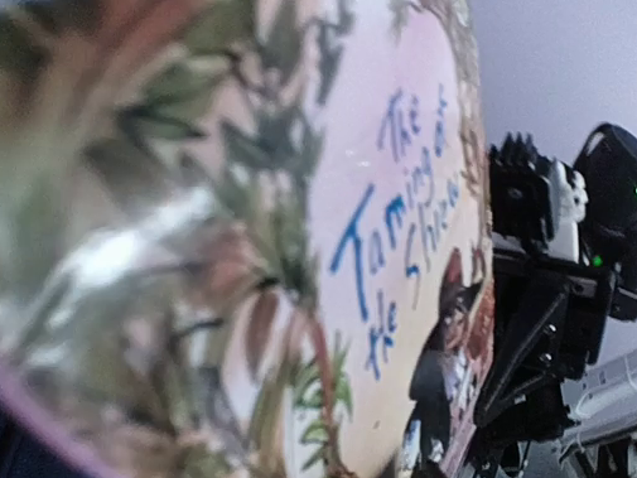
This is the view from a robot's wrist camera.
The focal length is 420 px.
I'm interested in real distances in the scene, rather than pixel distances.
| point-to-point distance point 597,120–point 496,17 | 23.4 centimeters |
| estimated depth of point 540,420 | 51.9 centimeters |
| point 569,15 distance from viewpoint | 52.4 centimeters |
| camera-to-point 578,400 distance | 48.3 centimeters |
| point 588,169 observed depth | 24.1 centimeters |
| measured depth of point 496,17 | 59.2 centimeters |
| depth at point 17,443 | 16.8 centimeters |
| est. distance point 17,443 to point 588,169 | 37.9 centimeters |
